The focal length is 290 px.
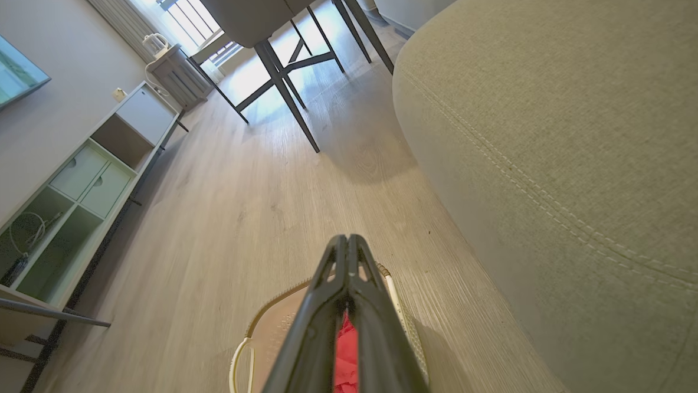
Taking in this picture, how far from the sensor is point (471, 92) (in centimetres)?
31.1

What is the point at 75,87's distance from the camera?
2269 mm

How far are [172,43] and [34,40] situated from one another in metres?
1.178

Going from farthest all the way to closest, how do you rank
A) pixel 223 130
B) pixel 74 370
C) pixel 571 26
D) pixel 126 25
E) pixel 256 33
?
pixel 126 25 > pixel 223 130 > pixel 74 370 > pixel 256 33 > pixel 571 26

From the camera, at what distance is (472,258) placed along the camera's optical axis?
1.802ft

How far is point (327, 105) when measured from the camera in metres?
1.353

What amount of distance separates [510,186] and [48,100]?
3039mm

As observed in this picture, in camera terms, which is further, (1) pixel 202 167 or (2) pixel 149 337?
(1) pixel 202 167

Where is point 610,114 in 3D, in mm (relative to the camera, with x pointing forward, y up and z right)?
(190, 55, 174)

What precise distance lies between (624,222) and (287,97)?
1030 mm

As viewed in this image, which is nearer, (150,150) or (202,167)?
(202,167)

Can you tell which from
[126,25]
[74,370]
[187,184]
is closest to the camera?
[74,370]

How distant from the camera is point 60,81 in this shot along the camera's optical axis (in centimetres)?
217.3

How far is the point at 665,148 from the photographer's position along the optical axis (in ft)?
0.526

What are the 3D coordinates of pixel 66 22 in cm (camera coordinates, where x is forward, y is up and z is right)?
(247.4, 159.5, -257.8)

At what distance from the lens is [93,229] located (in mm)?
1560

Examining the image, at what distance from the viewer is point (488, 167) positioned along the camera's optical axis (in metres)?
0.278

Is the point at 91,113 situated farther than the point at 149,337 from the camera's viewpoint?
Yes

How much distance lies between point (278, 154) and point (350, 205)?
0.620 meters

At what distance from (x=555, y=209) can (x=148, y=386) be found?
108.8 cm

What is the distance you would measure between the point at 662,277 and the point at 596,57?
15.9cm

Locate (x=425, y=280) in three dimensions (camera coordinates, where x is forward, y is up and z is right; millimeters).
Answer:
(574, -165, 150)

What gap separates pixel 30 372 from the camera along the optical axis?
128.8 centimetres
